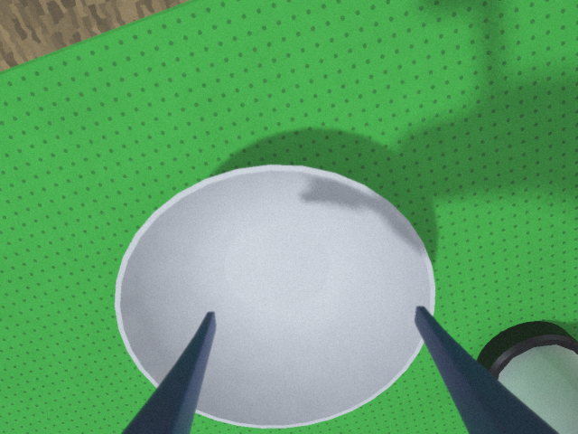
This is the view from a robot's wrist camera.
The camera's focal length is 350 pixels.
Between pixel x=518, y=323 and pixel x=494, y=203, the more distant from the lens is pixel x=518, y=323.
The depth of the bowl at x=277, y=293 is 27.7 cm.
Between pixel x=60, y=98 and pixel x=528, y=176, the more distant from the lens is pixel x=528, y=176.
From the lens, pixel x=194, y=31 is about 20.7 cm away.
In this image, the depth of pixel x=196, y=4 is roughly 20.1 cm.
